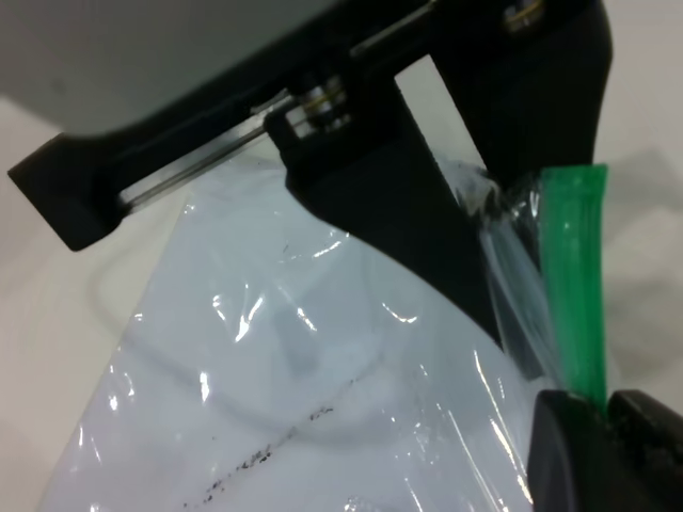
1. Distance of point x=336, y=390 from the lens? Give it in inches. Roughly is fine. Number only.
9
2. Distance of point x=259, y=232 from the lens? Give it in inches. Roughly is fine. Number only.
10
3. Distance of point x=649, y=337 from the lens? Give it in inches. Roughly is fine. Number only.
8
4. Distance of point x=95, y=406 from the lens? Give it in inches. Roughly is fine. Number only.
10
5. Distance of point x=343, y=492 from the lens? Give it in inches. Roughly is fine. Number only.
8
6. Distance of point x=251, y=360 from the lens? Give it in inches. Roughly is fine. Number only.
10
